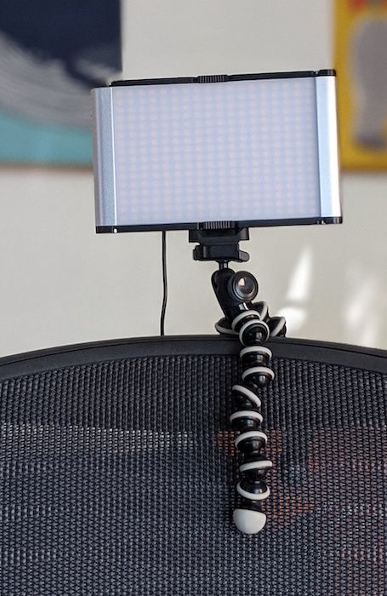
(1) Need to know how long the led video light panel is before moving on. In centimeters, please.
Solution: Around 14.3 centimetres long.
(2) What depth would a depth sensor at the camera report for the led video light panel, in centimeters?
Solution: The camera is 72.9 centimetres from the led video light panel.
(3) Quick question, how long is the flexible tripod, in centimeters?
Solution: I'd guess 16.8 centimetres.
